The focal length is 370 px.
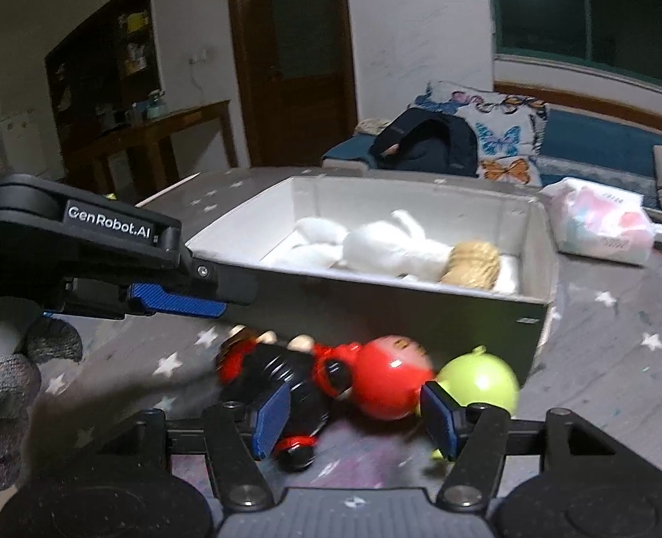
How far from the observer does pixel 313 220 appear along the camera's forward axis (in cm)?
37.7

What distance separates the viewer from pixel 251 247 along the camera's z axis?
381 millimetres

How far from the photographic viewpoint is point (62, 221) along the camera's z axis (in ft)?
0.337

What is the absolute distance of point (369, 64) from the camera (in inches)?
74.93

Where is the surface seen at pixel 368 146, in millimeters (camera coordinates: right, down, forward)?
(145, -494, 1419)

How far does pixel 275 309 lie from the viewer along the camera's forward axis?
271 mm

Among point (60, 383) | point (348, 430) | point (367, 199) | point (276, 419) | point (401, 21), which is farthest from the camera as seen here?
point (401, 21)

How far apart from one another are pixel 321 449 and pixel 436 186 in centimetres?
27.8

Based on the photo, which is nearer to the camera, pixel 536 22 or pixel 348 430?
pixel 348 430

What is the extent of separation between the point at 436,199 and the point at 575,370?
0.723 feet

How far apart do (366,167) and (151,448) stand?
4.411 feet

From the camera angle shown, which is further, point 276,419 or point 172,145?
point 172,145

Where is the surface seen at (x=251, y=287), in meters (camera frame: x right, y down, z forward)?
(-0.043, 0.010, 0.194)

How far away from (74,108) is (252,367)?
4757mm

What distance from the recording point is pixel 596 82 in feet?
5.403

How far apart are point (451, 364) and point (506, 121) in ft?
5.228

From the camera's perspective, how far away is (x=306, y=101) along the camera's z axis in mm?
2384

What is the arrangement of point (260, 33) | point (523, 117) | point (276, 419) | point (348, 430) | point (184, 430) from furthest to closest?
point (260, 33) → point (523, 117) → point (348, 430) → point (276, 419) → point (184, 430)

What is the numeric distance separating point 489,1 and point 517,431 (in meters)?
2.147

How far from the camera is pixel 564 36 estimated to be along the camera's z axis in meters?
1.753

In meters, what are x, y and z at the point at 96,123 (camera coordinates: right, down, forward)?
(-2.798, -1.778, 3.467)

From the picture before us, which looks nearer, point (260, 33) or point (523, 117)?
point (523, 117)

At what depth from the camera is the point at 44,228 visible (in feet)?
0.312
